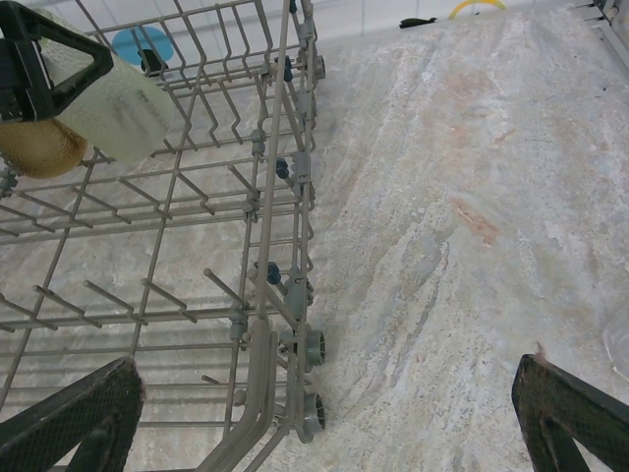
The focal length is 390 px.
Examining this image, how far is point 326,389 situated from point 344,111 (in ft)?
0.997

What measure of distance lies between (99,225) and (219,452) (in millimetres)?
368

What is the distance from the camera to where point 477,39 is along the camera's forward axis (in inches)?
18.36

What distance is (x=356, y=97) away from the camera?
45.4 cm

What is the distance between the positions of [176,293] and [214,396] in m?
0.107

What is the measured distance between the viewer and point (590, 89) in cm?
39.5

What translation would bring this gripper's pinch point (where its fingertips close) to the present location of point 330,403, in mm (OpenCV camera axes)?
(7, 92, 196)

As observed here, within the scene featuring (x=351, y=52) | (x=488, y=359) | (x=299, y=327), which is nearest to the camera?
(x=299, y=327)

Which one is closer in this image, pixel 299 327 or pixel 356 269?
pixel 299 327

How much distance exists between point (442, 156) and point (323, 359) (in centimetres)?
23.1

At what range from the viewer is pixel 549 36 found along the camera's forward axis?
1.460 ft

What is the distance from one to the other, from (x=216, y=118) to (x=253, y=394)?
1.333 ft

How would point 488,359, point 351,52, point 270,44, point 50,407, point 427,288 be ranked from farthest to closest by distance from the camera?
point 351,52 → point 270,44 → point 427,288 → point 488,359 → point 50,407

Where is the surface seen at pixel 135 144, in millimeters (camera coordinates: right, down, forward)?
(-160, -80, 333)

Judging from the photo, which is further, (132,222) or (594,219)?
(132,222)

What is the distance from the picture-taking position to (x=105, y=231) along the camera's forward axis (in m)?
0.421

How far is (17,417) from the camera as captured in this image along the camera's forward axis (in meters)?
0.065

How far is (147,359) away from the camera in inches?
13.24

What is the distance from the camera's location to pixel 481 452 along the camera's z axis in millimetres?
257

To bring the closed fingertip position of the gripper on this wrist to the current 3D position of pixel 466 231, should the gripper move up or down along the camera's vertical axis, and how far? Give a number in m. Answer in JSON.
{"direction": "up", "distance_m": 0.039}

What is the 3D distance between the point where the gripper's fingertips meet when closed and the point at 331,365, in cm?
22.0

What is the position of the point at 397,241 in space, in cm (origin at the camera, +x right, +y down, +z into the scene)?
(7.2, 0.4, 34.9)

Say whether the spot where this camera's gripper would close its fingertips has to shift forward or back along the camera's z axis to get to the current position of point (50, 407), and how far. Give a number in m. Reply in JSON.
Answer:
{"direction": "back", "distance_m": 0.027}

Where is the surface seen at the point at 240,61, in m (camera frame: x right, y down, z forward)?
(-0.112, -0.251, 0.549)

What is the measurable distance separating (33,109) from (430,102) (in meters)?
0.365

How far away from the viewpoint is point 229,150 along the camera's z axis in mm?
447
